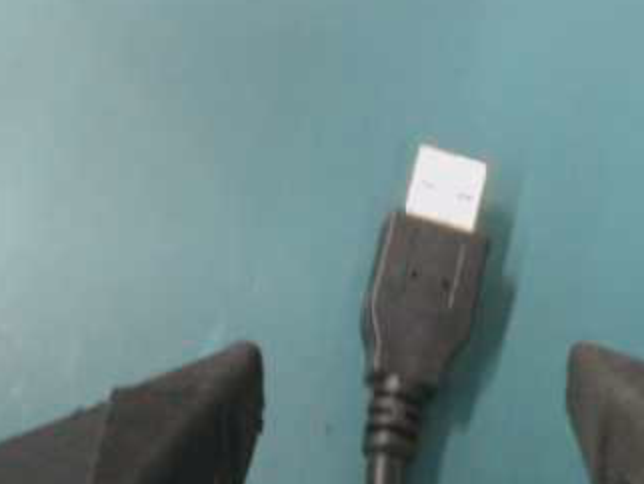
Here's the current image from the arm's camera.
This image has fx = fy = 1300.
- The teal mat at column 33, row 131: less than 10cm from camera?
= no
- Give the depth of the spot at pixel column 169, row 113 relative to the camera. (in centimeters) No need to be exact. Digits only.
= 22
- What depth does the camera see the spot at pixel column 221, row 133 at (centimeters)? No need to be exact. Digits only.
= 22
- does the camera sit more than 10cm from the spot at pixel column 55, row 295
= yes
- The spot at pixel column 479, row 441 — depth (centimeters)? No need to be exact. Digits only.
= 19
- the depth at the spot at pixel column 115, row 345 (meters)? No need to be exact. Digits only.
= 0.20
